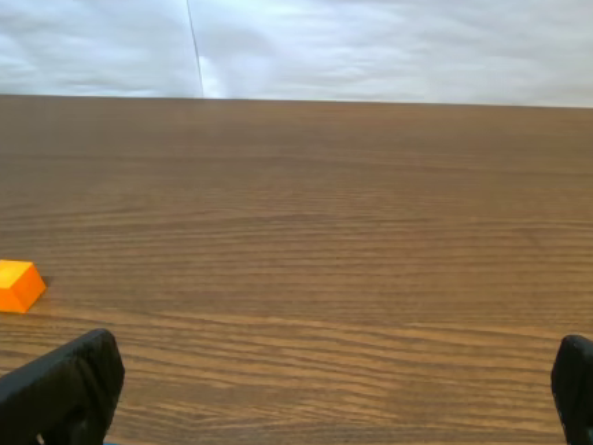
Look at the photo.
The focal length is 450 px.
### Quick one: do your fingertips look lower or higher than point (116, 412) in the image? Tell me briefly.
In the image, the fingertips appear higher than point (116, 412).

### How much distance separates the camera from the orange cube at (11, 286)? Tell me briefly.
About 31 cm.

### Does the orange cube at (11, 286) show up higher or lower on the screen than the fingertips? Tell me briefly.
In the picture, the orange cube at (11, 286) appears higher than the fingertips.

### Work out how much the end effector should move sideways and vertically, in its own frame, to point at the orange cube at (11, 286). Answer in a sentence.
Go 23 cm to the left and 11 cm down.

